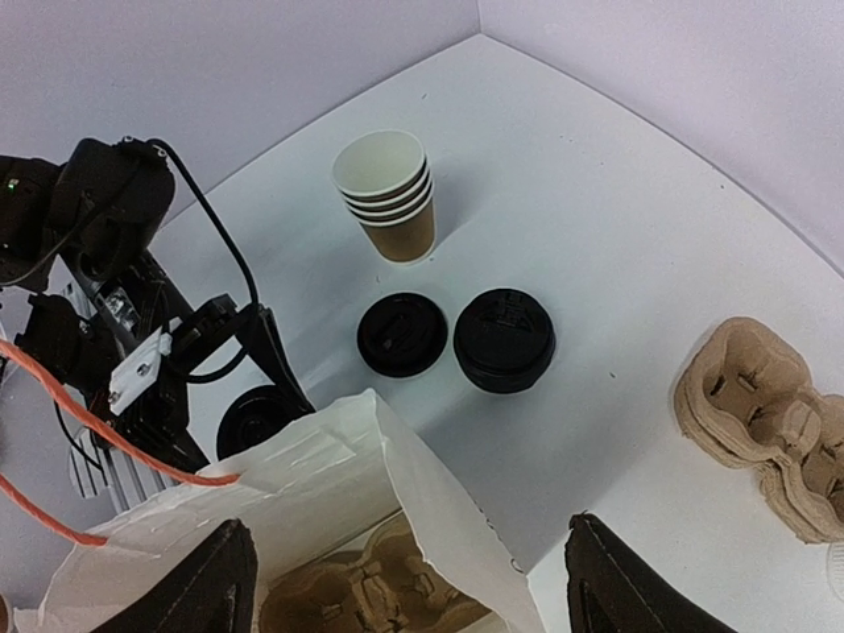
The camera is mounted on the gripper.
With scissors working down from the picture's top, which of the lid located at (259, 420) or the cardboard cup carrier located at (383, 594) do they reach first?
the lid

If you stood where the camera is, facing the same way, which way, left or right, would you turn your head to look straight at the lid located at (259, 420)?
left

